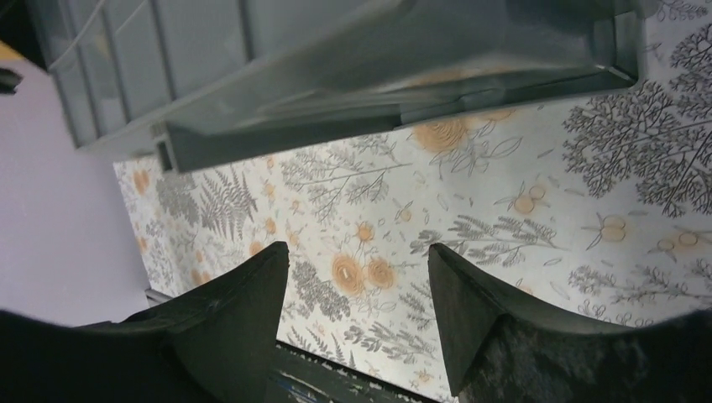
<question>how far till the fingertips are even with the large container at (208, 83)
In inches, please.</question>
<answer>About 0.8 inches.</answer>
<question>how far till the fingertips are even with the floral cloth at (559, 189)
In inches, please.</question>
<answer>About 2.3 inches.</answer>
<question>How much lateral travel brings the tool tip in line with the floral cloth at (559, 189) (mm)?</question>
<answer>Close to 115 millimetres right.</answer>
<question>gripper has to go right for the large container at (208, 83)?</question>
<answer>Nope</answer>
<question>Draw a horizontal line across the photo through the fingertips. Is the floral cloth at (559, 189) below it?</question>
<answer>Nope.</answer>
